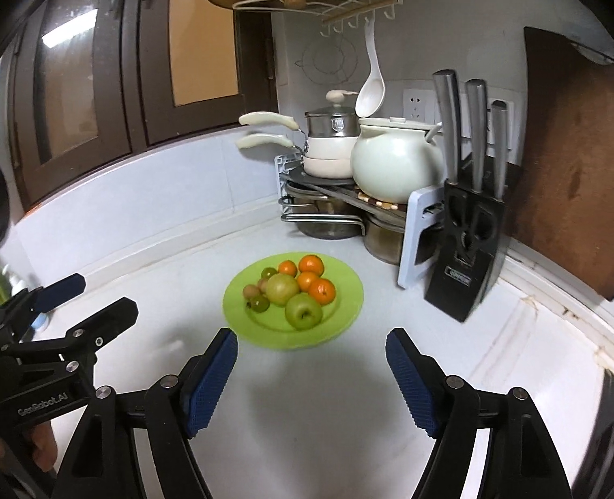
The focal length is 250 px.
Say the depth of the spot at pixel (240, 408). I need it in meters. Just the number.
0.242
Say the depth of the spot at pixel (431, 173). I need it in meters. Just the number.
0.325
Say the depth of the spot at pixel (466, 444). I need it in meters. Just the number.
0.041
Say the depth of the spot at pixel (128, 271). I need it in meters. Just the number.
0.498
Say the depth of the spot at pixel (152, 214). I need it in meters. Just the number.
0.505
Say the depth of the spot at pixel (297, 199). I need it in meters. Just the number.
0.534
